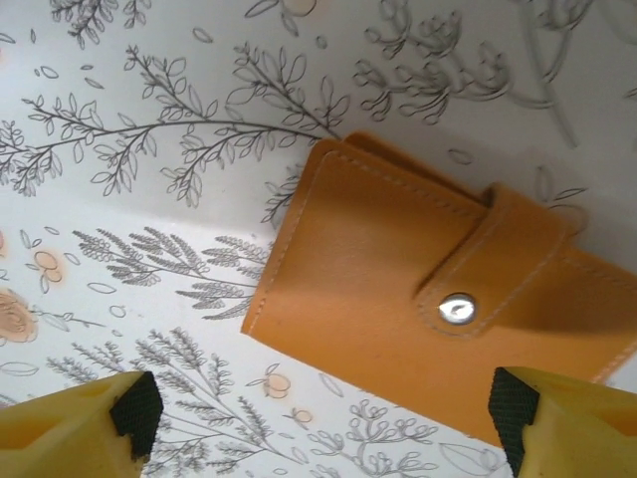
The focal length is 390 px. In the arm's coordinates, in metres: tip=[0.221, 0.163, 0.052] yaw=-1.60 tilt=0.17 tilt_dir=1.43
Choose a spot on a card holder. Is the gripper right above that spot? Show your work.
Card holder: at (398, 279)
Going straight down, the gripper lands at: (339, 318)
Offset right in the image ~ 0.017 m
Offset up in the image ~ 0.014 m
Image right, in the arm's axes = (cos(yaw), sin(yaw)) = (cos(-1.60), sin(-1.60)) = (-0.029, -1.000)
Image up, in the arm's axes = (-sin(yaw), cos(yaw)) = (1.000, -0.029)
Move = offset right * image right + offset up * image up = 0.017 * (-0.029, -1.000) + 0.014 * (1.000, -0.029) = (0.014, -0.017) m
Target = tip + move = (0.221, 0.163) + (0.014, -0.017) = (0.235, 0.146) m
Distance to move = sqrt(0.014**2 + (-0.017)**2) = 0.022 m
Lined up (within 0.02 m)? 0.022 >= 0.02, so no
